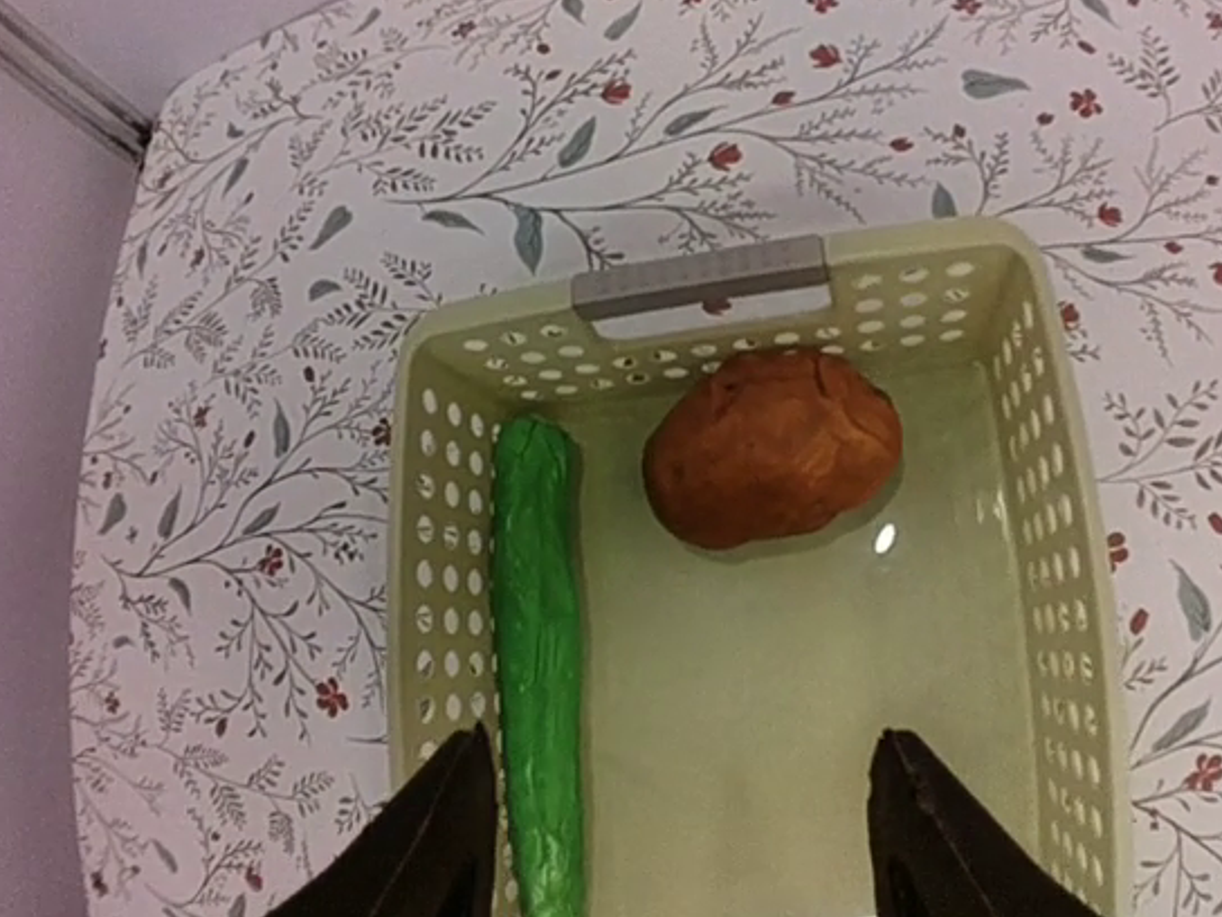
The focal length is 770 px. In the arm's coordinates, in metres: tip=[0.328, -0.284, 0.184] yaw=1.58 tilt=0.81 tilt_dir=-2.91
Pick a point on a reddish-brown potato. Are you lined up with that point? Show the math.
Reddish-brown potato: pixel (771, 446)
Going straight down, the gripper lands at: (797, 687)
Offset right in the picture ~ -0.002 m
Offset up in the picture ~ 0.078 m
Picture right, in the arm's axes = (cos(yaw), sin(yaw)) = (cos(1.58), sin(1.58)) = (-0.009, 1.000)
Picture up, in the arm's axes = (-sin(yaw), cos(yaw)) = (-1.000, -0.009)
Move = offset right * picture right + offset up * picture up = -0.002 * (-0.009, 1.000) + 0.078 * (-1.000, -0.009) = (-0.078, -0.003) m
New position = tip + move = (0.328, -0.284) + (-0.078, -0.003) = (0.250, -0.287) m
Distance to move = sqrt((-0.078)**2 + (-0.003)**2) = 0.078 m
Lined up (within 0.02 m)? 0.078 >= 0.02, so no
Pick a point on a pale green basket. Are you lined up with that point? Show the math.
Pale green basket: pixel (1047, 527)
Going straight down, the gripper lands at: (797, 687)
Offset right in the picture ~ 0.082 m
Offset up in the picture ~ 0.047 m
Picture right, in the arm's axes = (cos(yaw), sin(yaw)) = (cos(1.58), sin(1.58)) = (-0.009, 1.000)
Picture up, in the arm's axes = (-sin(yaw), cos(yaw)) = (-1.000, -0.009)
Move = offset right * picture right + offset up * picture up = 0.082 * (-0.009, 1.000) + 0.047 * (-1.000, -0.009) = (-0.048, 0.082) m
New position = tip + move = (0.328, -0.284) + (-0.048, 0.082) = (0.280, -0.202) m
Distance to move = sqrt((-0.048)**2 + 0.082**2) = 0.095 m
Lined up (within 0.02 m)? 0.095 >= 0.02, so no
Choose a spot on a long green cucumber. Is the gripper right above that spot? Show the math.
Long green cucumber: pixel (540, 661)
Going straight down, the gripper lands at: (797, 687)
Offset right in the picture ~ -0.088 m
Offset up in the picture ~ 0.010 m
Picture right, in the arm's axes = (cos(yaw), sin(yaw)) = (cos(1.58), sin(1.58)) = (-0.009, 1.000)
Picture up, in the arm's axes = (-sin(yaw), cos(yaw)) = (-1.000, -0.009)
Move = offset right * picture right + offset up * picture up = -0.088 * (-0.009, 1.000) + 0.010 * (-1.000, -0.009) = (-0.009, -0.088) m
New position = tip + move = (0.328, -0.284) + (-0.009, -0.088) = (0.319, -0.372) m
Distance to move = sqrt((-0.009)**2 + (-0.088)**2) = 0.088 m
Lined up (within 0.02 m)? 0.088 >= 0.02, so no
